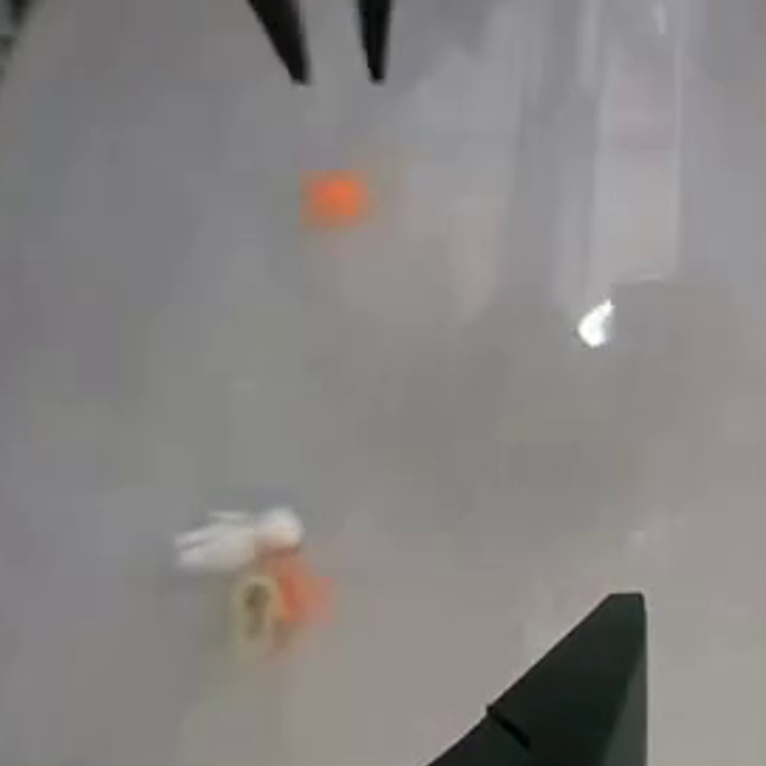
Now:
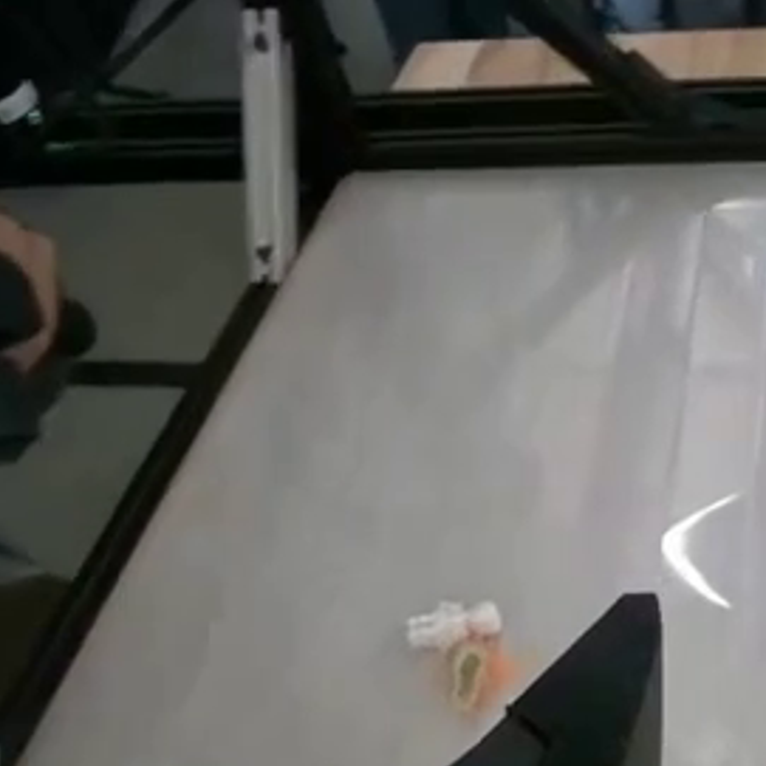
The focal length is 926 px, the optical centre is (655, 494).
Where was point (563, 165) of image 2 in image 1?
out of view
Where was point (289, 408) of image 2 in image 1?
[15, 249]
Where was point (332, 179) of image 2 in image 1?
out of view
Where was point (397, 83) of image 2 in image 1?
out of view
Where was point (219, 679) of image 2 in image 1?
out of view
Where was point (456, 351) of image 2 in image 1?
[233, 160]
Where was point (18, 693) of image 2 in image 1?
out of view
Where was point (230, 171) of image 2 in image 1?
out of view
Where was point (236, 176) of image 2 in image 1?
out of view
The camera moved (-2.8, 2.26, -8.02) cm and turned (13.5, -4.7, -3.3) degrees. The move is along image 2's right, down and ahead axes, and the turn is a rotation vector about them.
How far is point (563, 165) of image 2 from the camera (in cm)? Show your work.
Same point in image 1: out of view, so can't triangulate
Estimated depth ≈ 58.6 cm
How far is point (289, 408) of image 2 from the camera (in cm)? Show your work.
Same point in image 1: (15, 249)
Lens distortion: too large to triangulate
Estimated depth ≈ 46.0 cm
